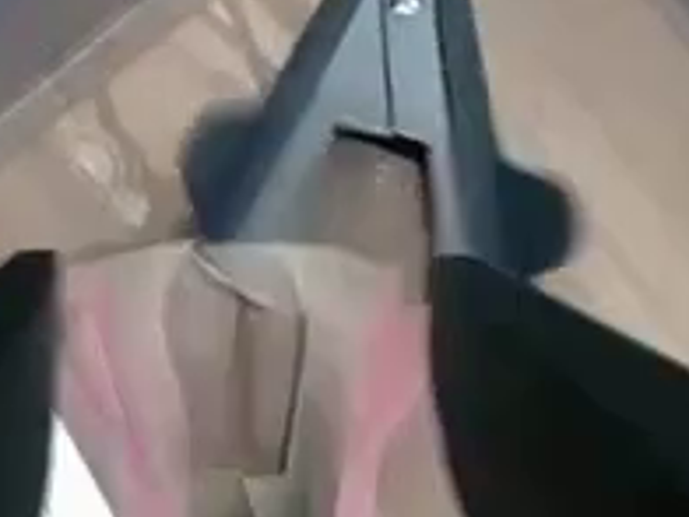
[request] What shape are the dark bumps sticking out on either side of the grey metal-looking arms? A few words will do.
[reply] Rounded, like half circles
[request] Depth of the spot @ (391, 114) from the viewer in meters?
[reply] about 0.16 m
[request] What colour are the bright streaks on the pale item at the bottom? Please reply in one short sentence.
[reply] The streaks are pink.
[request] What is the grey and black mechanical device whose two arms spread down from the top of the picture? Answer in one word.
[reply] Gripper
